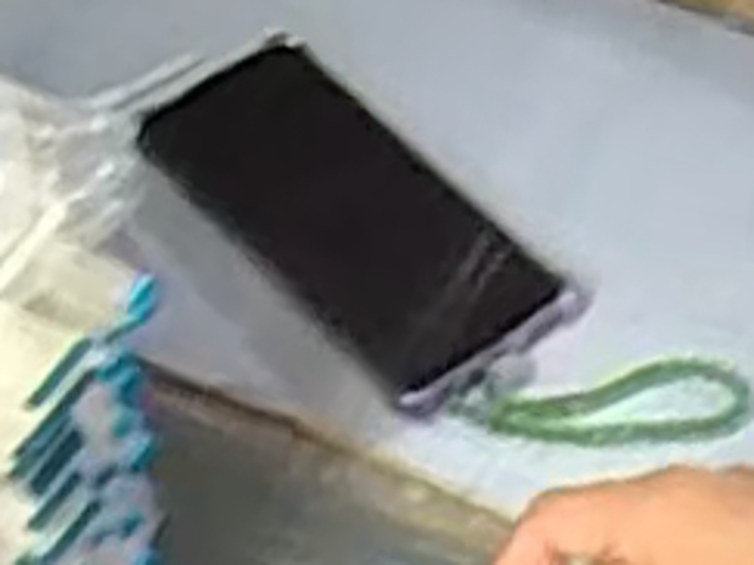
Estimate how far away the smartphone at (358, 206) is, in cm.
68.0
